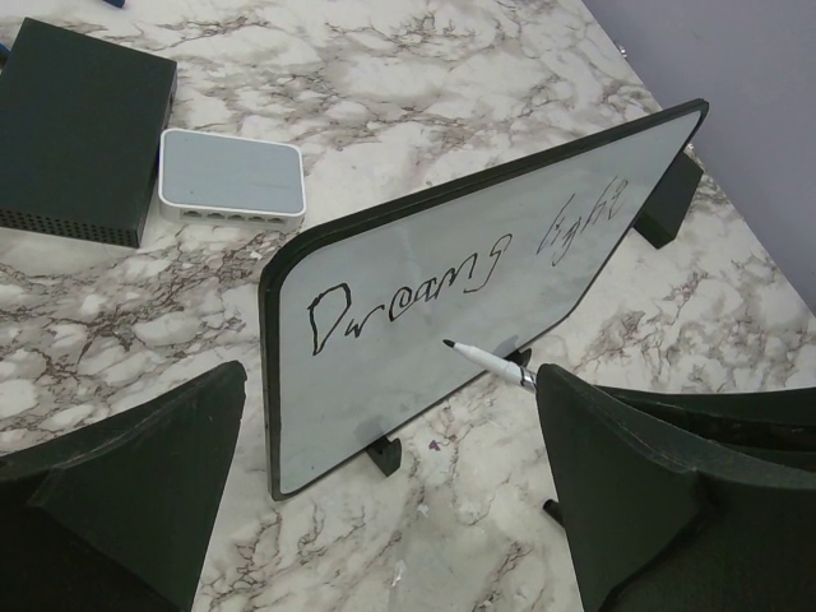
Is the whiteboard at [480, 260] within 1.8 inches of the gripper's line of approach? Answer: No.
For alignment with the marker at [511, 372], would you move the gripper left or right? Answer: Confirmed: right.
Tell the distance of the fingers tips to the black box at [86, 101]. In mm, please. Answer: Close to 338 millimetres.
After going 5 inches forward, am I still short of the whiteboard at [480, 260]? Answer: No.
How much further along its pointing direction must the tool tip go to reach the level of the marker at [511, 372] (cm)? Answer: Something like 5.8 centimetres.
